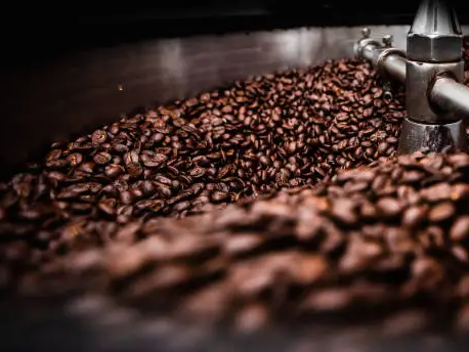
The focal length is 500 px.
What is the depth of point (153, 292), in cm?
20.9
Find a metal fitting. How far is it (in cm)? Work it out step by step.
Pixel: (423, 90)
Endpoints: (421, 122), (434, 63)
Size in pixels = sqrt((434 - 421)**2 + (122 - 63)**2) = 60 px
Actual size ~ 4.7 cm
Depth = focal length * actual size / size in pixels = 500 * 4.7 / 60 = 39.2 cm
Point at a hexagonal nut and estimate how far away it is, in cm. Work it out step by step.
Pixel: (434, 47)
Endpoints: (407, 46), (461, 48)
Size in pixels = sqrt((461 - 407)**2 + (48 - 46)**2) = 54 px
Actual size ~ 4.1 cm
Depth = focal length * actual size / size in pixels = 500 * 4.1 / 54 = 38.0 cm
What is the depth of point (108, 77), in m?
0.491
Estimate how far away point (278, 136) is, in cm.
51.5
